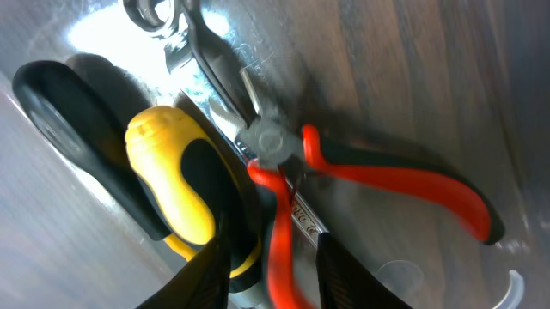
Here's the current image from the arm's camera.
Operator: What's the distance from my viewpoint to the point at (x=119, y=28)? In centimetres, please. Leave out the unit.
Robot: 10
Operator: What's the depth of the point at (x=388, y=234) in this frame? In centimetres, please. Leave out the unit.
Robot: 12
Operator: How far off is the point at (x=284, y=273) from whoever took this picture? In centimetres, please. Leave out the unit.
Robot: 11
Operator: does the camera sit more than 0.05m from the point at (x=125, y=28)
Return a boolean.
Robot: True
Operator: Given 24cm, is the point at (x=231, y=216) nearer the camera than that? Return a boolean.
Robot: True
